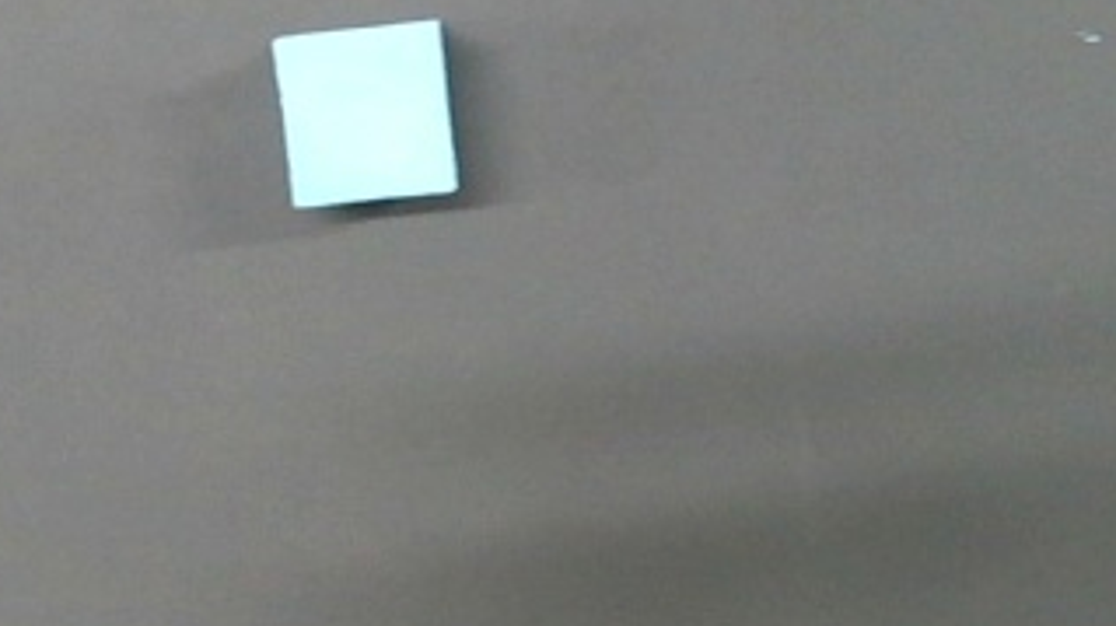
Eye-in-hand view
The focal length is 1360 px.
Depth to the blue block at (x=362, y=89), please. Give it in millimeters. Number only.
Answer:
475
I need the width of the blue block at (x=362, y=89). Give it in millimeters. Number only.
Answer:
59
